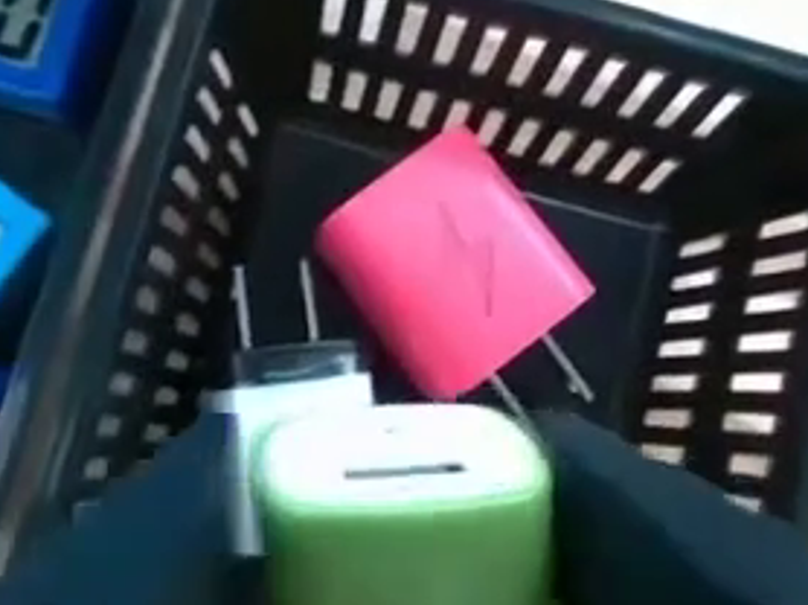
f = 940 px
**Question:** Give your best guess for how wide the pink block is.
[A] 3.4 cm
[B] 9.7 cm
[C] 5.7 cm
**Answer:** [A] 3.4 cm

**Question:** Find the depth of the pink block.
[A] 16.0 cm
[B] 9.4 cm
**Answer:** [A] 16.0 cm

